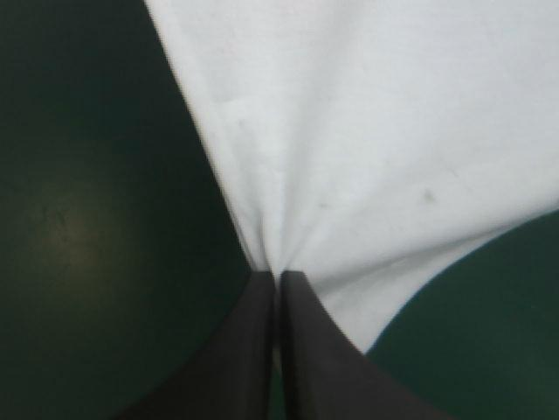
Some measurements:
**Question:** camera to the spot at pixel 128,26 distance pls
**Answer:** ~204 mm

**Question:** In this picture, how far from the camera is the spot at pixel 368,381?
**Answer:** ~68 mm

**Question:** I'm checking: the spot at pixel 344,365 further than 30 mm from the camera? (yes/no)
**Answer:** yes

**Question:** What distance is there between the spot at pixel 334,333 and the spot at pixel 74,164?
**Answer:** ~171 mm

